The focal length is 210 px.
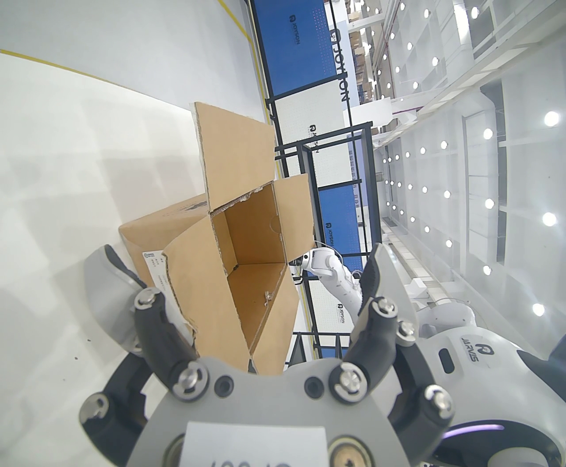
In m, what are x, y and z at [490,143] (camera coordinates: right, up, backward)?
(3.815, 1.635, -3.366)

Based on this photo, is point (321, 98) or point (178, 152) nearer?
point (178, 152)

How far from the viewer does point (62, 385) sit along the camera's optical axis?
0.220 m

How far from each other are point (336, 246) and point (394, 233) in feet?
12.335

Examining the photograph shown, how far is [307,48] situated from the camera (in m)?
2.719

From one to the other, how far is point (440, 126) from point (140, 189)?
238.64 inches

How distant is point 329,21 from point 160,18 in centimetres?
241.9

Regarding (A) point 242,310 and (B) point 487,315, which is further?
(B) point 487,315

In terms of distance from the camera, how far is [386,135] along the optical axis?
515.8 centimetres

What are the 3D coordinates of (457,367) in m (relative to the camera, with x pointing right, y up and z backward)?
(0.387, -0.269, -0.408)

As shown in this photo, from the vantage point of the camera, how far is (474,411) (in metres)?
0.339

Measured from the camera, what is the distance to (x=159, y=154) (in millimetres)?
398

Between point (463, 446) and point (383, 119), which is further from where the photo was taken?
point (383, 119)

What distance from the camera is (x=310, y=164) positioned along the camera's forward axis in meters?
1.368

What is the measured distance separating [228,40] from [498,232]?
5.166 metres

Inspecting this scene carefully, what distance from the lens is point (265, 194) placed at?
535 mm

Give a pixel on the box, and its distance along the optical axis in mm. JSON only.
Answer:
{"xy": [238, 247], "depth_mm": 617}

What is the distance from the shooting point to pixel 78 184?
0.263 m
